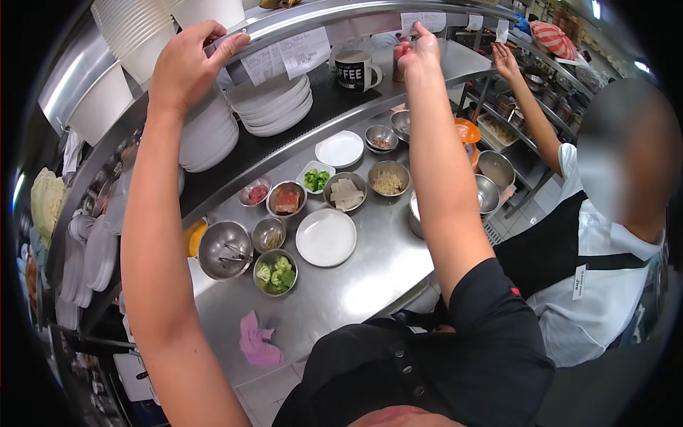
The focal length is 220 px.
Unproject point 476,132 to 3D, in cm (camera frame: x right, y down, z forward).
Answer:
(58.8, -38.8, 84.5)

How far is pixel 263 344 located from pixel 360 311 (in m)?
0.38

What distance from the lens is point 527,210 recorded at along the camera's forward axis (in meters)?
1.79

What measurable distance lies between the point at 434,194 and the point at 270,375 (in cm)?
81.2

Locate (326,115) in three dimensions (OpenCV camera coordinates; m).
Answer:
(-0.050, -0.216, 0.434)

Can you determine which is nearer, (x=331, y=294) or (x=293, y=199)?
(x=331, y=294)

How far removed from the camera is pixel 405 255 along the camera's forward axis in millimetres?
790

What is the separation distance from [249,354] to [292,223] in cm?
57.2

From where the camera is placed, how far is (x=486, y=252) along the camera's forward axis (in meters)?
0.24

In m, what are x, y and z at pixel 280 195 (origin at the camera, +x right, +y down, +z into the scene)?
(-0.296, -0.087, 0.897)

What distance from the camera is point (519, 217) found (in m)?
1.75

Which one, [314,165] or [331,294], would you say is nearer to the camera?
[331,294]

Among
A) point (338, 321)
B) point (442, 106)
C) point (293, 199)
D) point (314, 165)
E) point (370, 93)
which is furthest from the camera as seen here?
point (314, 165)

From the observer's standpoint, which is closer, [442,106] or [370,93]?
[442,106]

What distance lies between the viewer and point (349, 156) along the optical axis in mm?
985

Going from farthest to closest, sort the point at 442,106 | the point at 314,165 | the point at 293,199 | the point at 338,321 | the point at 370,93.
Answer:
1. the point at 314,165
2. the point at 293,199
3. the point at 338,321
4. the point at 370,93
5. the point at 442,106

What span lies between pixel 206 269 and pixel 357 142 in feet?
2.84

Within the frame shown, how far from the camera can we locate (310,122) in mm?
433

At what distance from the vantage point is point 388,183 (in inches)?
35.48

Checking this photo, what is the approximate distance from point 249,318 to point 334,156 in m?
0.79

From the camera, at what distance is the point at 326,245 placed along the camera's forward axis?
0.77 metres

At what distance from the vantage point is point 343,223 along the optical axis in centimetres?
79.5

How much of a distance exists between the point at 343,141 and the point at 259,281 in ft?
2.38
